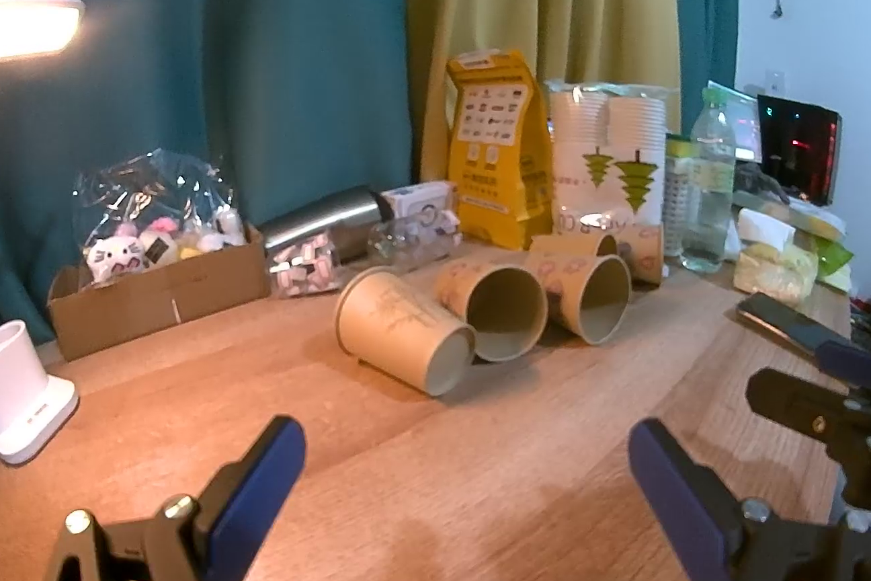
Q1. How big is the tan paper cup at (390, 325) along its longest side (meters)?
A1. 0.102 meters

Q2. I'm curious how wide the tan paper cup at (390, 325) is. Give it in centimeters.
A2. 5.7 centimeters

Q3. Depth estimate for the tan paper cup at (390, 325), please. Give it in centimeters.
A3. 26.4 centimeters

